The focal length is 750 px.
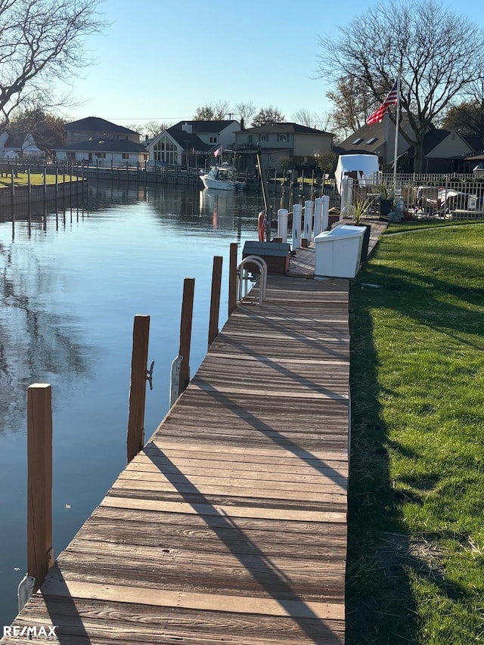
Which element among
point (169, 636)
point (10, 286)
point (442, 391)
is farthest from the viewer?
point (10, 286)

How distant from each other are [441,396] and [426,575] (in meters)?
3.18

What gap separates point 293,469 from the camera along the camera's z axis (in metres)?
5.38

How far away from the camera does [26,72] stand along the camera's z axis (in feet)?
156

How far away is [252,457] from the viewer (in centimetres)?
559

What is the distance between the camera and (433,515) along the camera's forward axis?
15.8ft

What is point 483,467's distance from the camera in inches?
215

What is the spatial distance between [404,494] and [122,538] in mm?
2015

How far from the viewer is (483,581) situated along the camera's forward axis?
4012mm

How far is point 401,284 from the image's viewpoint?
13.9m

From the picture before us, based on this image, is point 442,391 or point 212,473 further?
point 442,391

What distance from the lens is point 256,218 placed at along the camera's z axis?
43281 mm

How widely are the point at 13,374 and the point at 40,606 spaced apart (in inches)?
282

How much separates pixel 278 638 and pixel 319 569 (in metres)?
0.63

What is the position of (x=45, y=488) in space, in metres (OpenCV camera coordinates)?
(-1.08, 0.91, 4.09)

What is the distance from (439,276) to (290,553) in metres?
11.0

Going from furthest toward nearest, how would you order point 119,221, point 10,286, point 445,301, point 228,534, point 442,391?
point 119,221 → point 10,286 → point 445,301 → point 442,391 → point 228,534

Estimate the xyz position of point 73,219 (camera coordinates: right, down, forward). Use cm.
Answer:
(-875, -535, 3881)

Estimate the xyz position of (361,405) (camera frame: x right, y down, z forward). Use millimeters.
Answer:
(1144, 794, 7125)

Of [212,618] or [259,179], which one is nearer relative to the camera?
[212,618]

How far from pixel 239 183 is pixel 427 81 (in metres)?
24.6

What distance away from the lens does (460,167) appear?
197 feet

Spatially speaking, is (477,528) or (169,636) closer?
(169,636)
